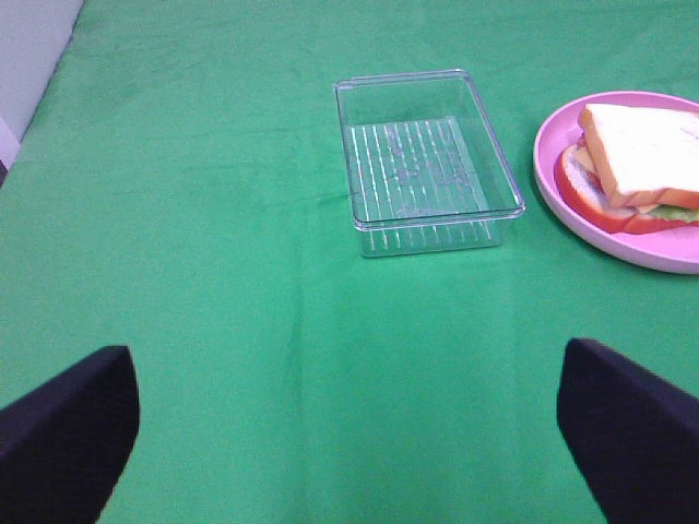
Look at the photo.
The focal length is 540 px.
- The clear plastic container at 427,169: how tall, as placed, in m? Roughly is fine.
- about 0.05 m
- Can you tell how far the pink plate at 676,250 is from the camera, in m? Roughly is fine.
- about 0.44 m
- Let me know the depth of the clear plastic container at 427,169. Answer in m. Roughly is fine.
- about 0.51 m
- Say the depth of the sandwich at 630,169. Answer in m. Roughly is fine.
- about 0.44 m
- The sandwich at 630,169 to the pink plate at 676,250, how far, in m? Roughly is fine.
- about 0.08 m
